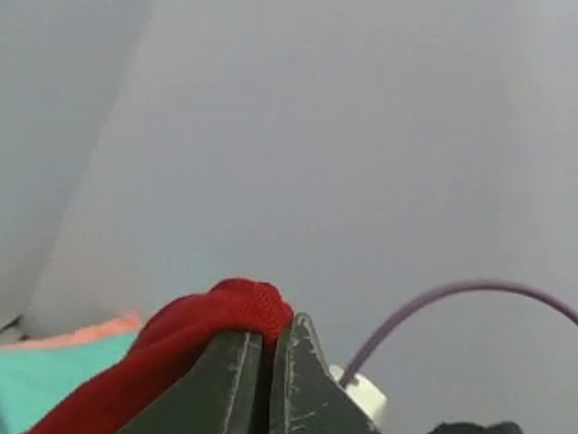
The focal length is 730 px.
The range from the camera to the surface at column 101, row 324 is 97.9 centimeters.
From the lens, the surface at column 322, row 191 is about 86.4 centimeters away.
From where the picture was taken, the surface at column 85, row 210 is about 96.6 centimeters away.
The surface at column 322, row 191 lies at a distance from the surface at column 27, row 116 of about 33.6 centimeters.
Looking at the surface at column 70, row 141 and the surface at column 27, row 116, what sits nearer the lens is the surface at column 27, row 116.
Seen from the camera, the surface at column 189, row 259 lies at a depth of 94.5 centimeters.
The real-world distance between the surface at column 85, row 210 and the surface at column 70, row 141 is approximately 12.9 centimeters.
